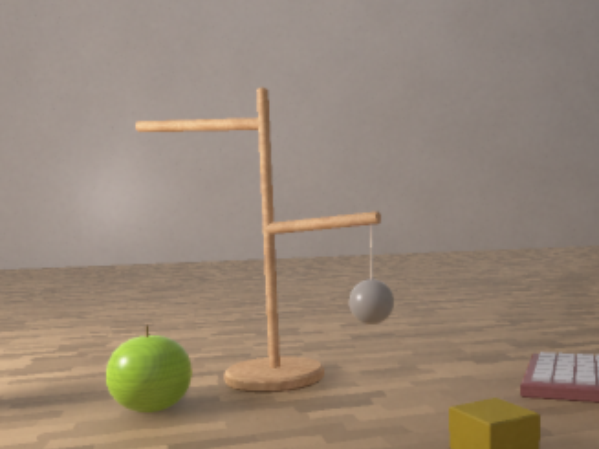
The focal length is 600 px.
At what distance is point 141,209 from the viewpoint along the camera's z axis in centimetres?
284.1

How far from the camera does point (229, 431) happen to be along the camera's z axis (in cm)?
47.0

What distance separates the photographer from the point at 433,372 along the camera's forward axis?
617 millimetres

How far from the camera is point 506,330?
32.82 inches

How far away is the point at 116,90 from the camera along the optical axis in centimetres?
283.0

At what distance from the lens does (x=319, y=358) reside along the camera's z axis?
71.5 cm

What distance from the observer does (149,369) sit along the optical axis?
510 millimetres
